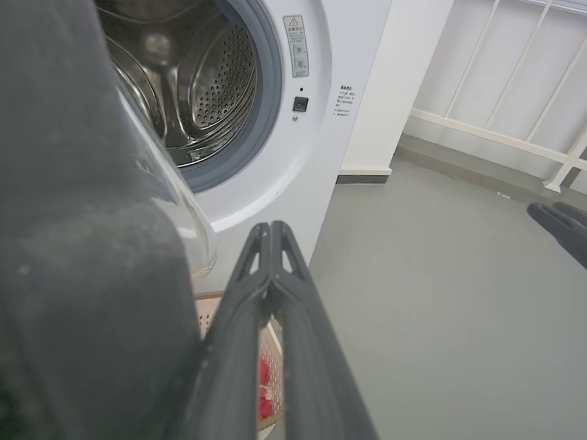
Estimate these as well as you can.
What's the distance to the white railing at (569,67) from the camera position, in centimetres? 150.3 cm
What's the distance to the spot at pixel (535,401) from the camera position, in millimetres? 720 mm
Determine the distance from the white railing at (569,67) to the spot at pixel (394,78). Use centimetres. 100.2 cm
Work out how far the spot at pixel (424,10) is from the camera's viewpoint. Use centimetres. 108.1 cm
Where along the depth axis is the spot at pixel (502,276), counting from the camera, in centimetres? 108.0 cm
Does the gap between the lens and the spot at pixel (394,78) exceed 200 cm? Nope
